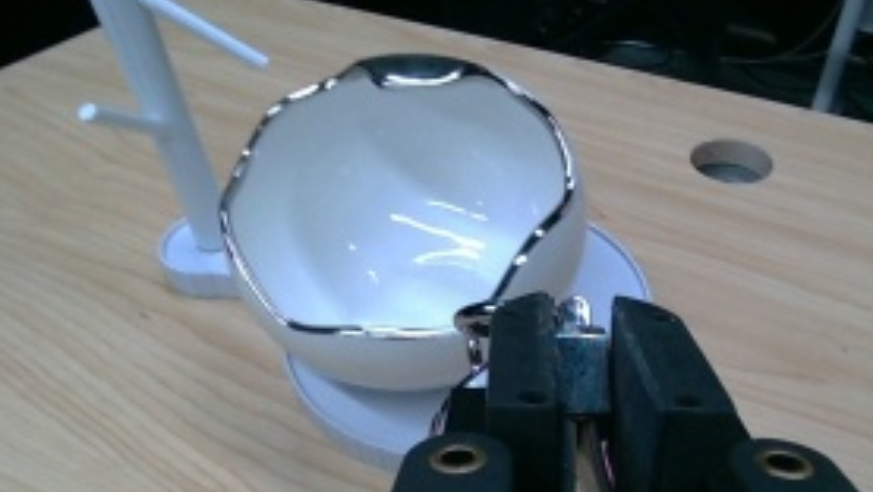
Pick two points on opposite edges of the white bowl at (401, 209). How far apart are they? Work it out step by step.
Physical size ≈ 12.8 cm
Edges: (269, 326), (533, 101)
Size in pixels = √((533 - 269)² + (326 - 101)²) = 347 px
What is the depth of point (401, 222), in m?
0.312
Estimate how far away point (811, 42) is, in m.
1.766
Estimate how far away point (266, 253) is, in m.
0.278
